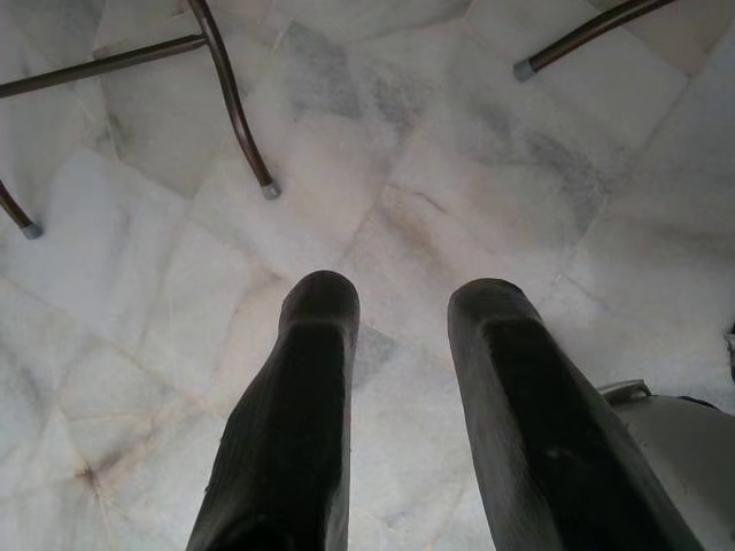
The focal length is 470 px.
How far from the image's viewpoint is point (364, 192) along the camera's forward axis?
648mm

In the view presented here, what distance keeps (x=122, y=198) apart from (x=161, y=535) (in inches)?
20.40

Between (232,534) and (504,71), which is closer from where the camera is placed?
(232,534)

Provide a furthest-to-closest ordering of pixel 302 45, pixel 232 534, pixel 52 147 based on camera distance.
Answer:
pixel 52 147 > pixel 302 45 > pixel 232 534

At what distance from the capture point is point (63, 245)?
0.761 m

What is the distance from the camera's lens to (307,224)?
662 millimetres

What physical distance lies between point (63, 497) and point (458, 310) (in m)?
0.886

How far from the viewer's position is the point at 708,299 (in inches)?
22.10

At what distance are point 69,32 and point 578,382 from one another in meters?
1.012

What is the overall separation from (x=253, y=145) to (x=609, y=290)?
1.613ft

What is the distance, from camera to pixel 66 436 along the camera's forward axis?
742mm

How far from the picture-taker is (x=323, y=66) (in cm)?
66.5

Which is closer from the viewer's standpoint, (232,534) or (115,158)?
(232,534)

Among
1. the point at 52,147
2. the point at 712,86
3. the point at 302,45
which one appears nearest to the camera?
the point at 712,86

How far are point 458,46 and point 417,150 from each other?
0.150 m

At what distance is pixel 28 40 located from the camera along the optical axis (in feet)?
2.700

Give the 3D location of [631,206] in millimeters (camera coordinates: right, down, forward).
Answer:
(326, -86, 585)

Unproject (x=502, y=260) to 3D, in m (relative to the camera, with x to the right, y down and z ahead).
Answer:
(0.171, -0.019, 0.611)

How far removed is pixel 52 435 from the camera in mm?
748

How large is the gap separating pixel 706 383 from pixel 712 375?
0.012 m

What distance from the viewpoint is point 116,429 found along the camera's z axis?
2.364 feet

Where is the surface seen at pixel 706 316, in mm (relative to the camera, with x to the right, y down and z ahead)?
(404, 50, 560)
